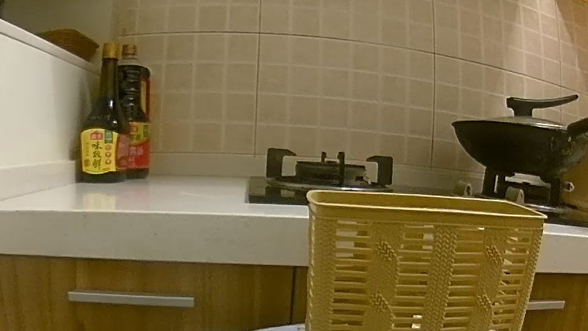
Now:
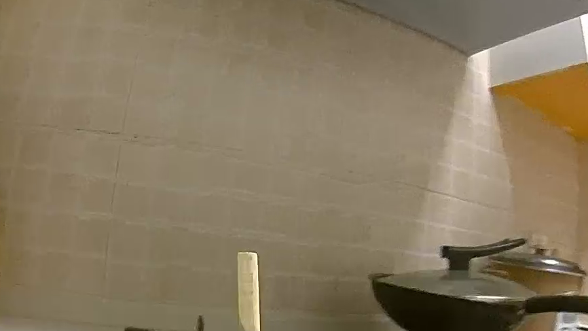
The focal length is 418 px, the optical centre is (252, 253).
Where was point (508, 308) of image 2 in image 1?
[557, 132]
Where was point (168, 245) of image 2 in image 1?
[294, 112]
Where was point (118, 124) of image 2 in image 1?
[245, 24]
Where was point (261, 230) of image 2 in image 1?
[367, 98]
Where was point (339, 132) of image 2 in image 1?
[422, 22]
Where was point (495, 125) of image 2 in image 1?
[559, 16]
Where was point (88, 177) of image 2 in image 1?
[226, 65]
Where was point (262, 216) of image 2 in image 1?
[367, 87]
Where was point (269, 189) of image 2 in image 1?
[370, 67]
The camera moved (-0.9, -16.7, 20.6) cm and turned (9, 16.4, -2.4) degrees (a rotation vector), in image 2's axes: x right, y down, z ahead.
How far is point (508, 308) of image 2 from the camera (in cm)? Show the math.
In image 1: (557, 132)
Lens distortion: too large to triangulate
Estimated depth ≈ 51.6 cm
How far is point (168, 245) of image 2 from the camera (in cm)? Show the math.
In image 1: (294, 112)
Lens distortion: too large to triangulate
Estimated depth ≈ 77.1 cm
